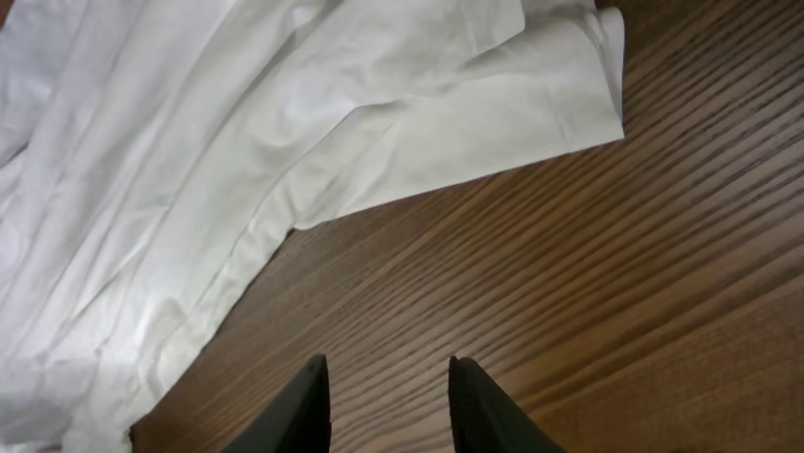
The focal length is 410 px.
The horizontal offset in the image from the tool tip to the white fabric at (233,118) is 9 centimetres left.
In the gripper's forward direction, the gap from the tips to the white fabric measures 15 centimetres.
